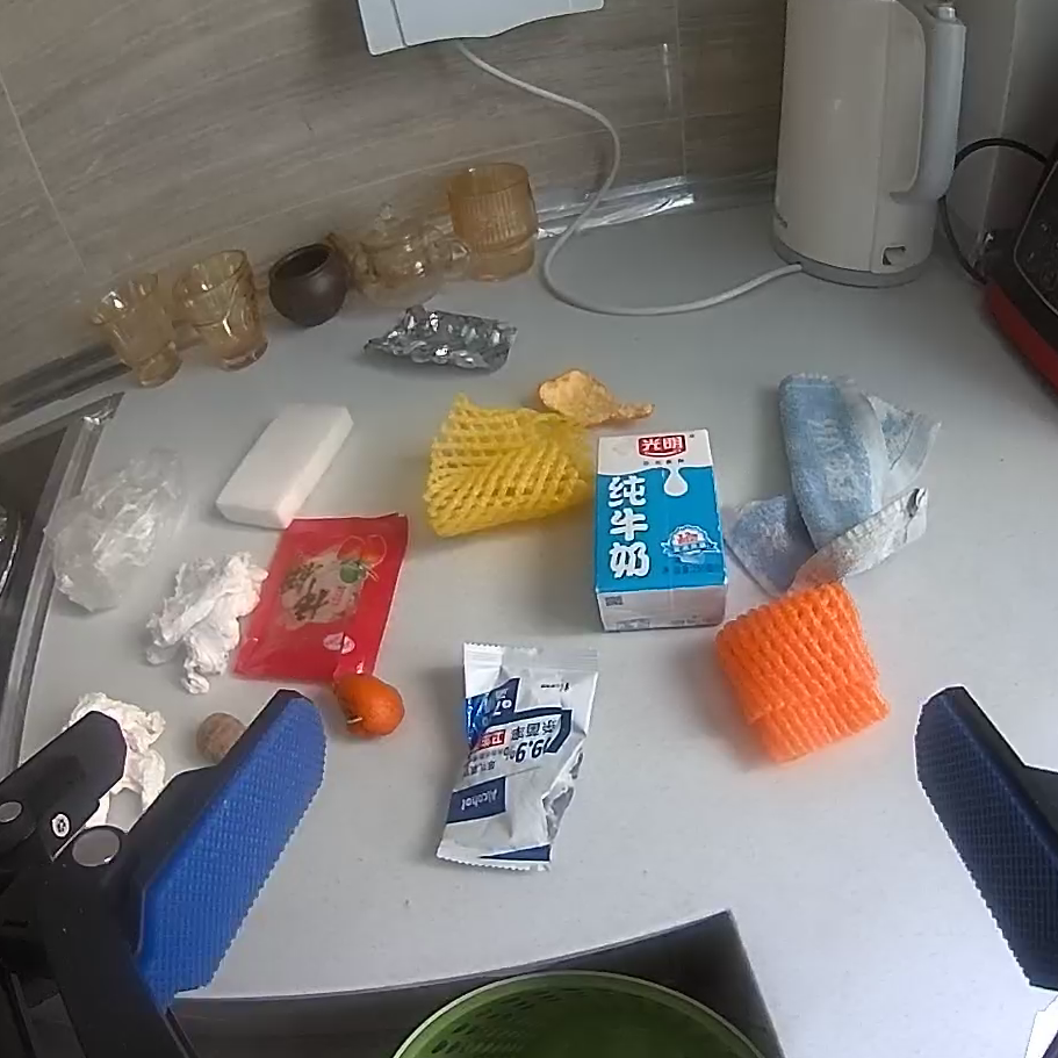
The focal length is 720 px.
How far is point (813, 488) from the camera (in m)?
0.387
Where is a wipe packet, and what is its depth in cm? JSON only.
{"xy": [517, 754], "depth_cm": 30.6}
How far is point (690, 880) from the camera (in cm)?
28.2
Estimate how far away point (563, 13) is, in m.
0.462
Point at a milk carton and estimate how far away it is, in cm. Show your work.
Pixel: (659, 533)
Endpoints: (593, 534), (722, 527)
Apparent size = √((722 − 593)² + (534 − 527)²) = 129 px
True size ≈ 6.5 cm
Distance = focal length × true size ÷ apparent size = 720 × 6.5 ÷ 129 = 36.3 cm
